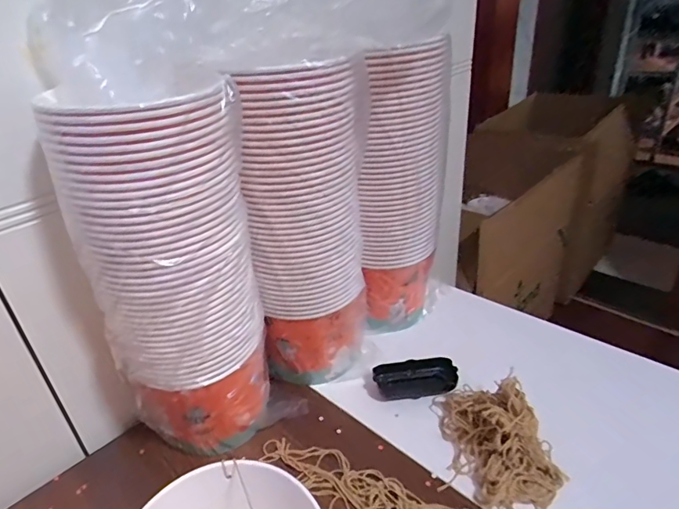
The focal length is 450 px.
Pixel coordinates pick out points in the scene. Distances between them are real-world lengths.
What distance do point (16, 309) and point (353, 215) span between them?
401mm

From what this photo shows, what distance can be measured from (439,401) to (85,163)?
1.660 feet

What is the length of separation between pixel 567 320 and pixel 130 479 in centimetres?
208.1

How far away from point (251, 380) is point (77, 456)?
265 millimetres

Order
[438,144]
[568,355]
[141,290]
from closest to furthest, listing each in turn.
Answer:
[141,290], [438,144], [568,355]

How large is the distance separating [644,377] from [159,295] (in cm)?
70.7

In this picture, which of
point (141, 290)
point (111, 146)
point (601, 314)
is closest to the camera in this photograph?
point (111, 146)

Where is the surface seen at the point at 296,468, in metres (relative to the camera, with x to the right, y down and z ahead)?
(-0.052, 0.252, 0.526)

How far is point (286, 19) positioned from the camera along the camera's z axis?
42.8 centimetres

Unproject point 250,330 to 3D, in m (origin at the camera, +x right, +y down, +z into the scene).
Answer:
(-0.103, 0.088, 0.509)

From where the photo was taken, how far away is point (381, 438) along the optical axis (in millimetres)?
569

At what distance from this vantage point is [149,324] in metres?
0.433

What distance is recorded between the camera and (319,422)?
0.599 meters

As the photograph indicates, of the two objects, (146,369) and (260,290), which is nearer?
(146,369)

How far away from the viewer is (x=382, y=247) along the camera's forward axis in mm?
659

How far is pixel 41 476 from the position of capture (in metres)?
0.536

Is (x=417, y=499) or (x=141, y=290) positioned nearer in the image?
(x=141, y=290)

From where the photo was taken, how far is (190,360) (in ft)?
1.499

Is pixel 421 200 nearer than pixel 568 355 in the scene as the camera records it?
Yes

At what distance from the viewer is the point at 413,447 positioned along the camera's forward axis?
0.556 m

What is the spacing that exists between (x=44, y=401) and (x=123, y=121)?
391 millimetres

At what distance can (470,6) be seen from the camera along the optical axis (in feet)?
2.899

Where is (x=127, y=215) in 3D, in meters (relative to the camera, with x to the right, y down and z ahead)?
(-0.179, -0.033, 0.365)
